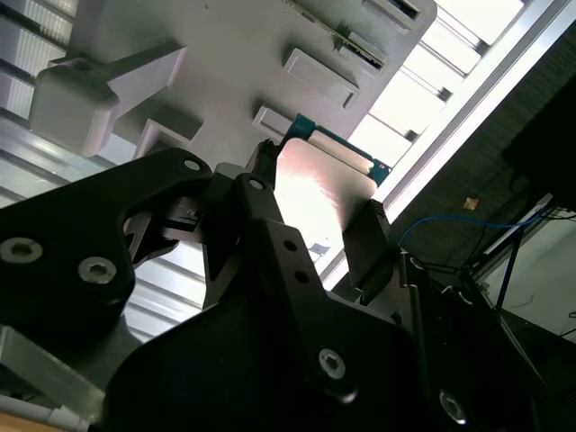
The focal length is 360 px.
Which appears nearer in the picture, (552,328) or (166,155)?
(166,155)

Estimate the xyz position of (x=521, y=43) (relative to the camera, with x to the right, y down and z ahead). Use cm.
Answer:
(17.0, -12.4, 25.6)

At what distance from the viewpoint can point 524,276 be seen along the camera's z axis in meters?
1.228

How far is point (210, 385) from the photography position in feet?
0.190

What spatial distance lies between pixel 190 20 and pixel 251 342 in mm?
248

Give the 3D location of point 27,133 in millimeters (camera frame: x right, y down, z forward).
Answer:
(-221, -69, 300)

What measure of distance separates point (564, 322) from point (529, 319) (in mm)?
136

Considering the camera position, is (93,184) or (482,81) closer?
(93,184)

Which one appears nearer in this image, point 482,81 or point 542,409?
point 542,409

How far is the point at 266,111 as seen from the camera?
0.270 m

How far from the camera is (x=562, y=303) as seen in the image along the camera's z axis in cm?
130.0

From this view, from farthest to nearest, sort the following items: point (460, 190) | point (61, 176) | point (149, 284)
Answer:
1. point (460, 190)
2. point (149, 284)
3. point (61, 176)

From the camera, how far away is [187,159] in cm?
11.2

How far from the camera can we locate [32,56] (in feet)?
0.880

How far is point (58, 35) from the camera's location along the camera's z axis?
260 mm

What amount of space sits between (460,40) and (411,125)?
0.223 feet

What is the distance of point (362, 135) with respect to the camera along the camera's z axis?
29.4 cm

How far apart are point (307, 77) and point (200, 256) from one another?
0.205 m

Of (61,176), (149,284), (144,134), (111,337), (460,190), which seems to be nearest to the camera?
(111,337)

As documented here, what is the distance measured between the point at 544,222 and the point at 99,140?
4.286 ft

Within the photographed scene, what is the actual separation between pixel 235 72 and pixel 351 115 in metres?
0.094

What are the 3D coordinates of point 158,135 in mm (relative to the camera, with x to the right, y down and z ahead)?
(-101, -63, 280)

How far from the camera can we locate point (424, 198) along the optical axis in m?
1.253
